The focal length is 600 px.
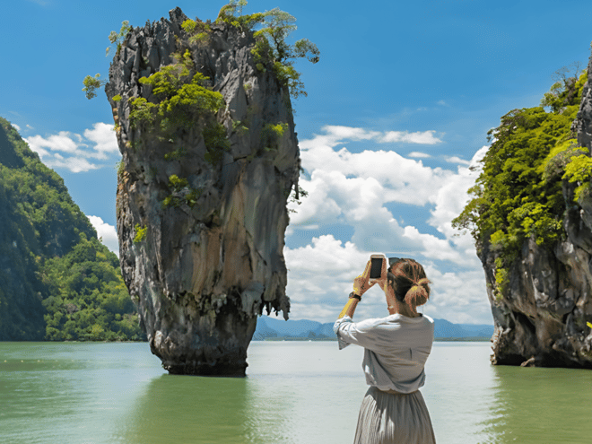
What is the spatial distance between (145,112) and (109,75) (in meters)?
4.55

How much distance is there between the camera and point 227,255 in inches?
961

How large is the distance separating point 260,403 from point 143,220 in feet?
37.7

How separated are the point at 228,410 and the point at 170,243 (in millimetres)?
10790

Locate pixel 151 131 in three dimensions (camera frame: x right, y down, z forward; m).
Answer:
(-5.76, -3.60, 23.78)

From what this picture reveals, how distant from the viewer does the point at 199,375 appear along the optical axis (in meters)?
24.1

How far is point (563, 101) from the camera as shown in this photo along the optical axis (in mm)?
30584

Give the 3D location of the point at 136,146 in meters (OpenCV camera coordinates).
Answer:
(-6.40, -3.03, 24.04)

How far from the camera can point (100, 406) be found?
15479 mm

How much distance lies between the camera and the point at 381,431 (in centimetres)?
304

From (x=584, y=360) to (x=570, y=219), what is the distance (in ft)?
23.2

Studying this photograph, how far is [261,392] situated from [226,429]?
7095 millimetres

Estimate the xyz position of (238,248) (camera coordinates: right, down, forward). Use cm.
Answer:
(-239, 107, 2462)

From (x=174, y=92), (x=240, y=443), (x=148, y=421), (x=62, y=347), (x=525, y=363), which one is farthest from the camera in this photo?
(x=62, y=347)

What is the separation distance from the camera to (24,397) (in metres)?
17.4

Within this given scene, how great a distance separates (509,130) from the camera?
30.2m

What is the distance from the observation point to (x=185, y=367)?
24644 mm

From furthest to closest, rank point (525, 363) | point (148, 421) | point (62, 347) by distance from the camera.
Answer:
point (62, 347), point (525, 363), point (148, 421)

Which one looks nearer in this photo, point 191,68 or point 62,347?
point 191,68

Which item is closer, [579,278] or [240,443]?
[240,443]

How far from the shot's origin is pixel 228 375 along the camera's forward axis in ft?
80.0

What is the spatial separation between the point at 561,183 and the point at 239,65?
1409cm

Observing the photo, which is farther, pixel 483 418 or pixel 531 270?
pixel 531 270
